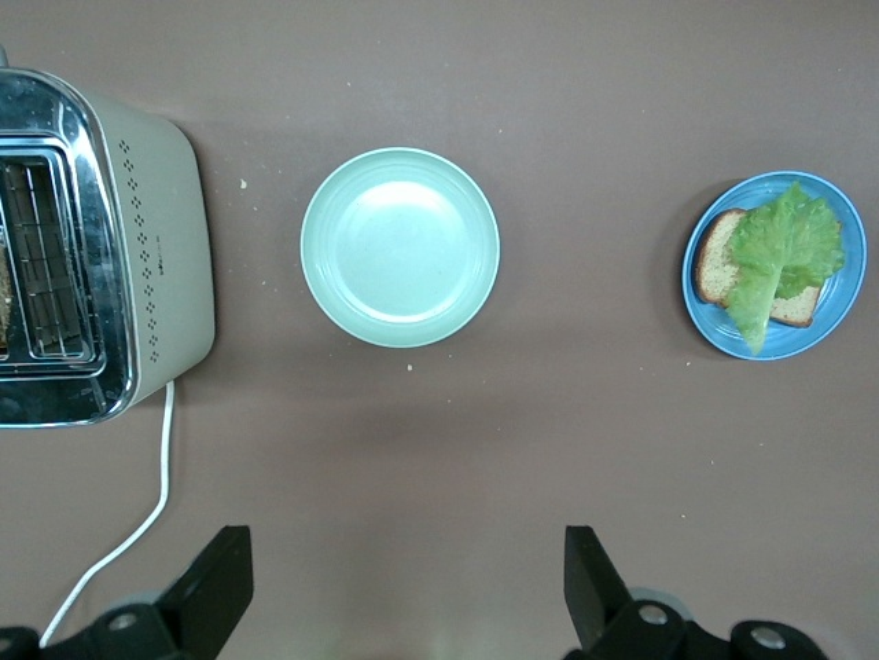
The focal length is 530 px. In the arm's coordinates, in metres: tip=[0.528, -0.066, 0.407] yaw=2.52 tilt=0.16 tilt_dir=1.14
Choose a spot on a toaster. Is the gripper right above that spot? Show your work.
Toaster: at (107, 288)
Where the gripper would land: (421, 301)
Error right in the picture ~ -0.218 m
Error up in the picture ~ 0.047 m
Picture right, in the arm's axes = (cos(yaw), sin(yaw)) = (cos(2.52), sin(2.52)) = (-0.813, 0.582)
Picture up, in the arm's axes = (-sin(yaw), cos(yaw)) = (-0.582, -0.813)
Move = error right * picture right + error up * picture up = -0.218 * (-0.813, 0.582) + 0.047 * (-0.582, -0.813) = (0.150, -0.165) m
New position = tip + move = (0.528, -0.066) + (0.150, -0.165) = (0.678, -0.231) m
Length of the move = sqrt(0.150**2 + (-0.165)**2) = 0.223 m
Lined up (within 0.02 m)? 0.223 >= 0.02, so no
